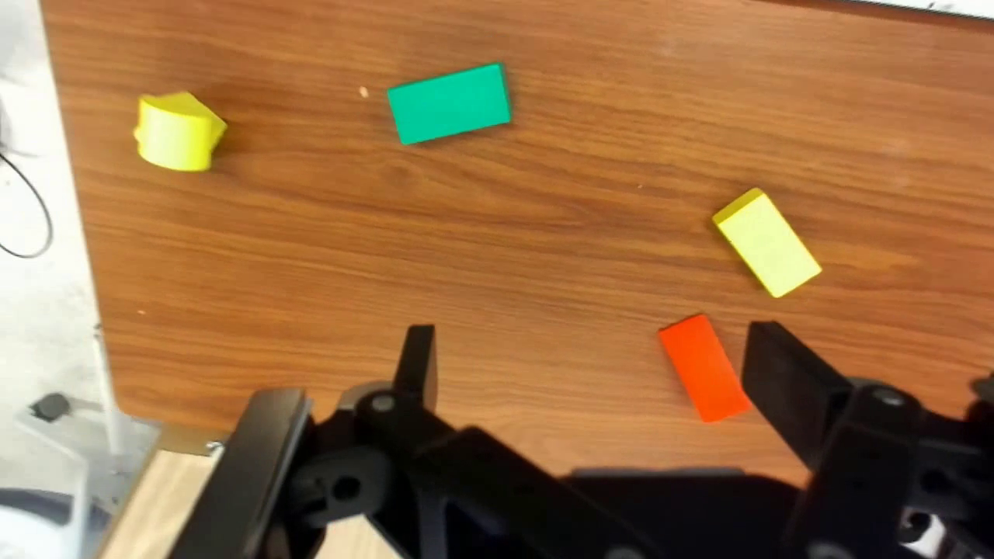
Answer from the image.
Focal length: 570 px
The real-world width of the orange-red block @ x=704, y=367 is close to 0.033 meters.
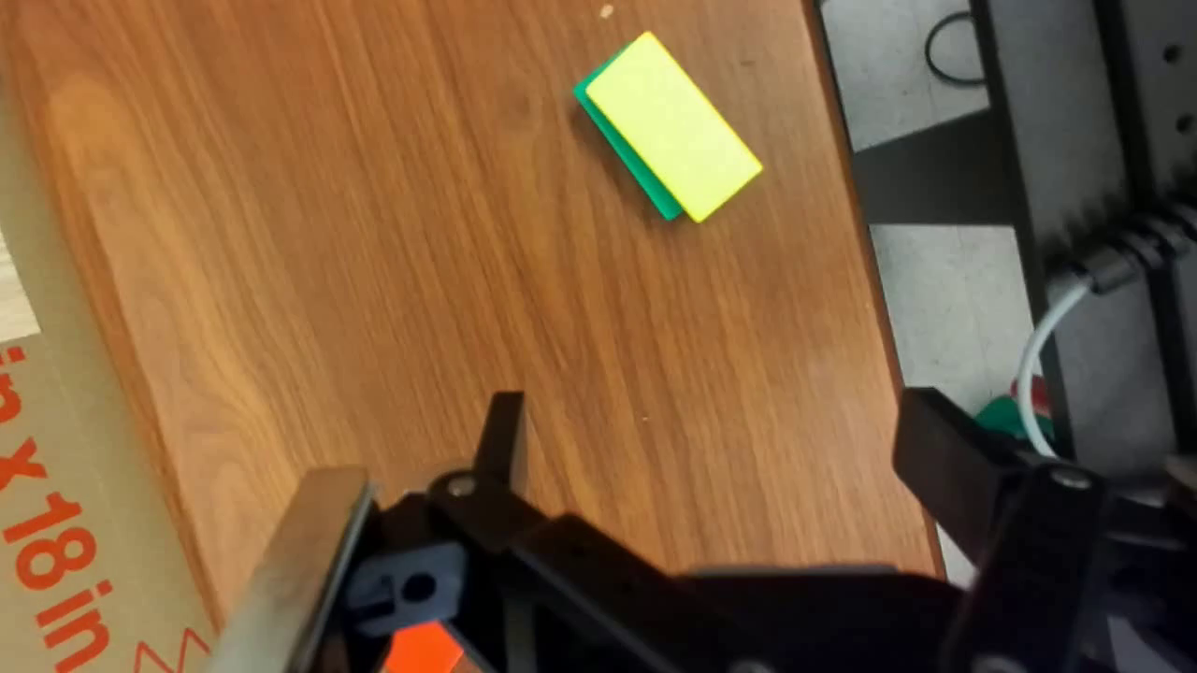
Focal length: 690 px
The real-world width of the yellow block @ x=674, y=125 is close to 0.028 meters.
